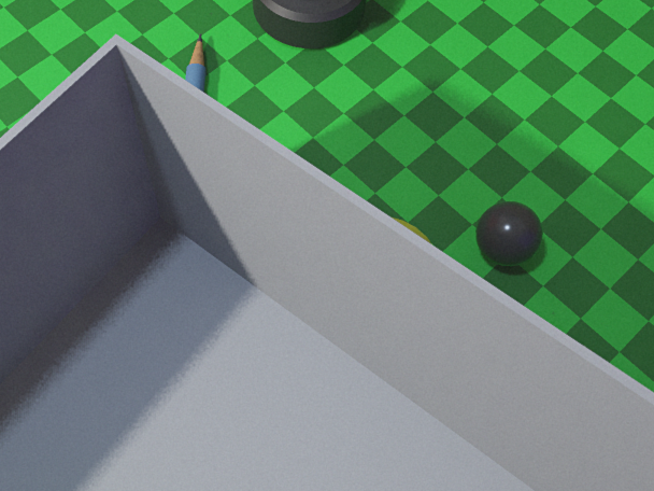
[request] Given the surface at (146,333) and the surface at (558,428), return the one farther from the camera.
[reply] surface at (146,333)
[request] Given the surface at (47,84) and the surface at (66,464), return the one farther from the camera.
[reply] surface at (47,84)
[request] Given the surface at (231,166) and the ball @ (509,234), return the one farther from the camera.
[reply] ball @ (509,234)
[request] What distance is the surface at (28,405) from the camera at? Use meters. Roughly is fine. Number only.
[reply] 0.46
